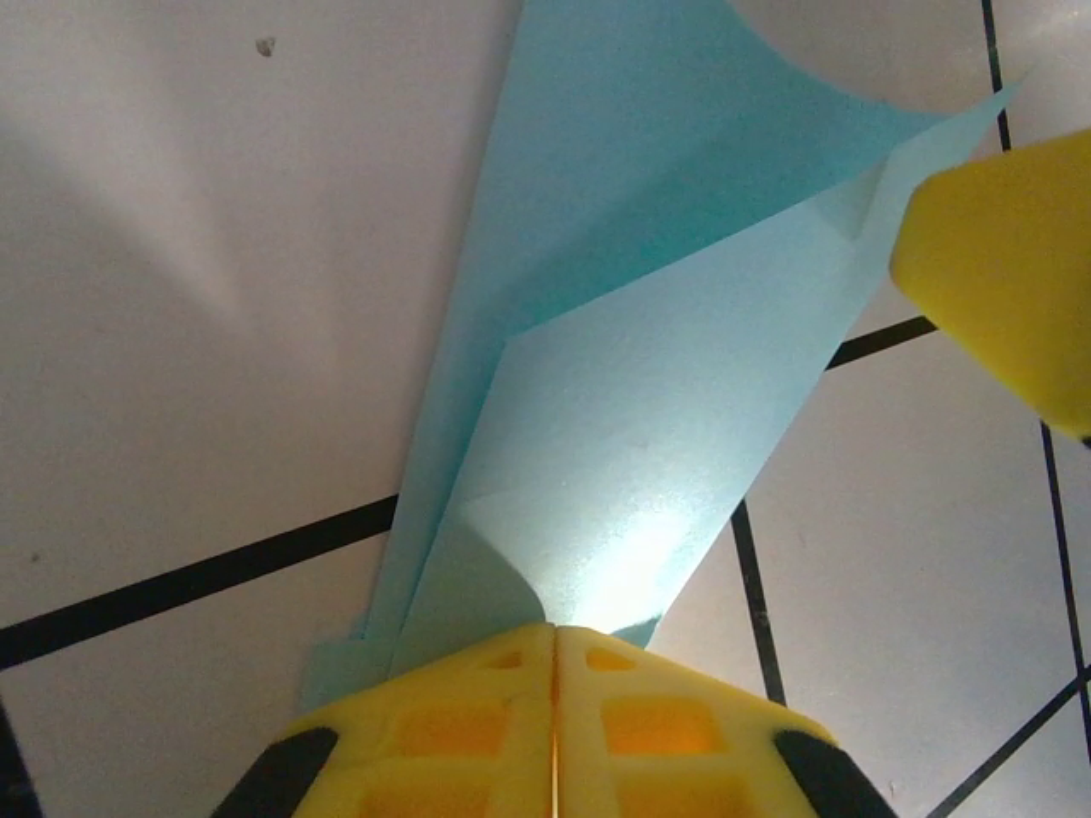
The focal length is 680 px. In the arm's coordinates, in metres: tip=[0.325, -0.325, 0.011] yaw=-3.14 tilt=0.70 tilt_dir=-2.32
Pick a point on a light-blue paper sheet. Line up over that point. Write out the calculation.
Light-blue paper sheet: at (648, 426)
Where the gripper would land: (545, 654)
Error right in the picture: about 0.015 m
Error up in the picture: about 0.033 m
Picture right, in the arm's axes = (cos(yaw), sin(yaw)) = (cos(-3.14), sin(-3.14)) = (-1.000, -0.002)
Picture up, in the arm's axes = (-sin(yaw), cos(yaw)) = (0.002, -1.000)
Move = error right * picture right + error up * picture up = 0.015 * (-1.000, -0.002) + 0.033 * (0.002, -1.000) = (-0.015, -0.033) m
New position = tip + move = (0.325, -0.325) + (-0.015, -0.033) = (0.310, -0.358) m
Distance to move = sqrt((-0.015)^2 + (-0.033)^2) = 0.036 m
Lined up already (within 0.02 m)? 0.036 >= 0.02, so no
